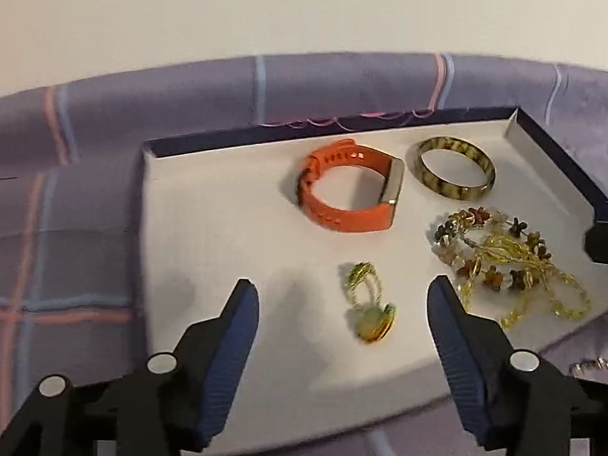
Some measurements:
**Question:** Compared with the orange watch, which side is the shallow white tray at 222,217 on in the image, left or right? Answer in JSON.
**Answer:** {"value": "left"}

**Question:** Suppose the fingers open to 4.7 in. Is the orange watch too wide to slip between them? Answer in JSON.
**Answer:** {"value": false}

